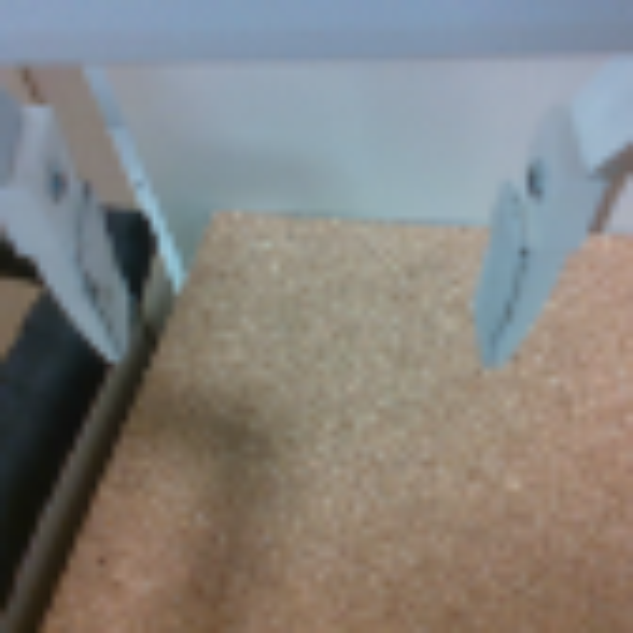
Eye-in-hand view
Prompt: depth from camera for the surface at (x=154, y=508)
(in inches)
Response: 15 in

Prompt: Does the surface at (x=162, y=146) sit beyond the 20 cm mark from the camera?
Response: yes

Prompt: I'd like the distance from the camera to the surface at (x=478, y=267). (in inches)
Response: 17 in

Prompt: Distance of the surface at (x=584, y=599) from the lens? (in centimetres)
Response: 32 cm

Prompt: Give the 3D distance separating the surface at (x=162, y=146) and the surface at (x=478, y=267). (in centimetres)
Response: 20 cm

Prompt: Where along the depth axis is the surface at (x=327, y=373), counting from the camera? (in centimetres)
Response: 41 cm

